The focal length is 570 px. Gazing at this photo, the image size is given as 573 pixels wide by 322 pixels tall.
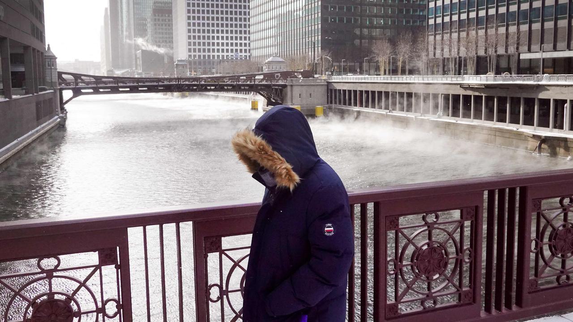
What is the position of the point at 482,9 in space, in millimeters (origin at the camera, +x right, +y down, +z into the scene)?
(24979, -19327, 72312)

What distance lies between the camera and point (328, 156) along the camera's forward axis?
147 ft

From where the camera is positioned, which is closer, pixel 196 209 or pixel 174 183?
pixel 196 209

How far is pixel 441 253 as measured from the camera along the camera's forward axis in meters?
4.67

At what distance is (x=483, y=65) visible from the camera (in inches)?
2899

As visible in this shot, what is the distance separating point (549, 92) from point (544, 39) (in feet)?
76.3

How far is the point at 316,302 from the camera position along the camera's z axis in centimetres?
288

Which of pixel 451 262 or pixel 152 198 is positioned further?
pixel 152 198

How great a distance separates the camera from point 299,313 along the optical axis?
2988 mm

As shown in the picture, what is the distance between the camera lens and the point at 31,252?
3.57 metres

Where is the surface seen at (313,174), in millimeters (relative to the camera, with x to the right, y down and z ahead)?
(139, 69, 2953)

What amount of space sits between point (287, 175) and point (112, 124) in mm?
76701

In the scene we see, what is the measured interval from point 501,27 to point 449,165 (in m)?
37.0

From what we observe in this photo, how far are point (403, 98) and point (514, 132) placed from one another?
23.7 meters

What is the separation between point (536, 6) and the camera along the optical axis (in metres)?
63.4

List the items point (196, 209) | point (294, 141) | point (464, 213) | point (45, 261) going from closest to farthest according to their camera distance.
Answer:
1. point (294, 141)
2. point (196, 209)
3. point (464, 213)
4. point (45, 261)

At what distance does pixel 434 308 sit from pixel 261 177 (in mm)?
2467

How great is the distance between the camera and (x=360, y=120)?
73.2 meters

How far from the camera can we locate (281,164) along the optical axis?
113 inches

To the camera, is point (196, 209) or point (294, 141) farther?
point (196, 209)

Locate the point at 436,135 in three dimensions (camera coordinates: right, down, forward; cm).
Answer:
(1470, -252, 5550)

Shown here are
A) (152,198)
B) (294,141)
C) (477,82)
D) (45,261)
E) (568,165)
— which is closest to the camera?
(294,141)

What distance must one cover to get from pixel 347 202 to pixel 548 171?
3093mm
